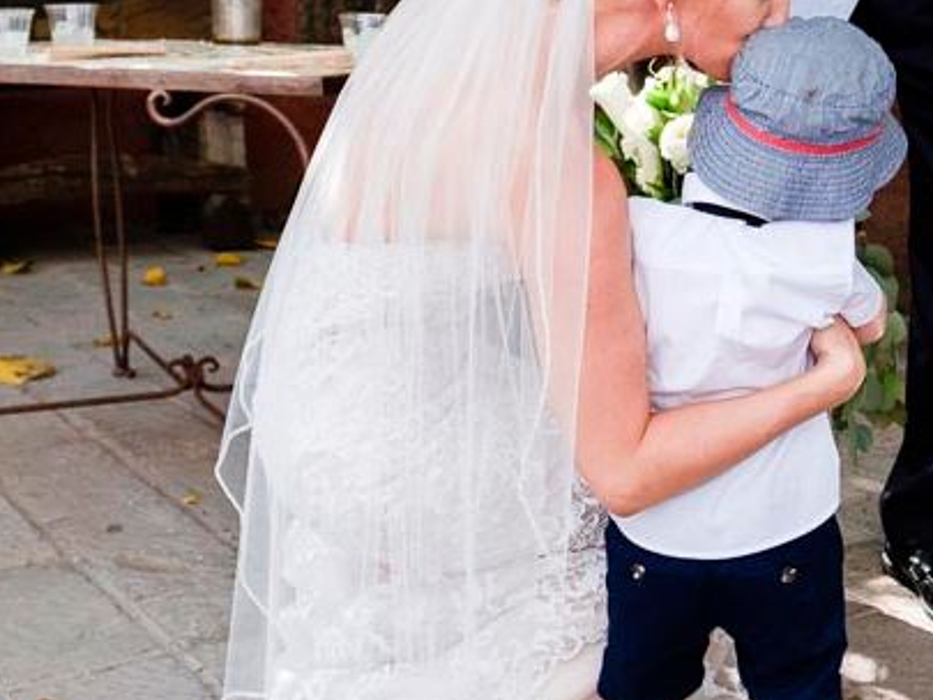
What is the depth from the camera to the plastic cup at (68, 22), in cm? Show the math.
Edge pixels: (45, 12), (97, 12)
Real size across the view ≈ 12.8 cm
Apparent size = 97 - 45 = 52 px
Focal length ≈ 1420 px
Distance from the camera = focal length × real size / apparent size = 1420 × 12.8 / 52 = 349.5 cm
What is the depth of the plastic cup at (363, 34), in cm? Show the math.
Edge pixels: (353, 11), (353, 61)
Real size across the view ≈ 10.9 cm
Apparent size = 61 - 11 = 50 px
Distance from the camera = focal length × real size / apparent size = 1420 × 10.9 / 50 = 309.6 cm
